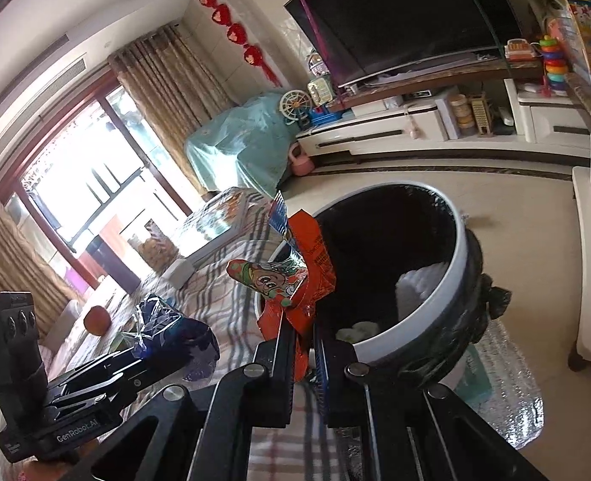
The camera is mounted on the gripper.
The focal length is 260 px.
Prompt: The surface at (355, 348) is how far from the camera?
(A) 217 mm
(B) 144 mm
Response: (B)

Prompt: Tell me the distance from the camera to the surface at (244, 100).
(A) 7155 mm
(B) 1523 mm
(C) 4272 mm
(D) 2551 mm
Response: (D)

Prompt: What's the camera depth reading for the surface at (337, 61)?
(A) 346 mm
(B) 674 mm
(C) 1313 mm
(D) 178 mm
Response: (C)

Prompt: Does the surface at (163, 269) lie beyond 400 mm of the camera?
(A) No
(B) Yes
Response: (B)

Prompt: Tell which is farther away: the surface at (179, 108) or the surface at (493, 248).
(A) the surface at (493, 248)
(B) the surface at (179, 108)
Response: (B)

